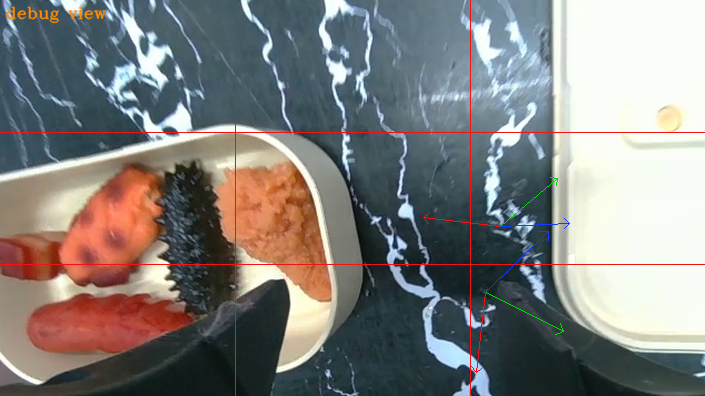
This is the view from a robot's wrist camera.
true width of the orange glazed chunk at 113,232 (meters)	0.036
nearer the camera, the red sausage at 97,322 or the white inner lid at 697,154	white inner lid
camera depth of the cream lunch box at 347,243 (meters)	0.205
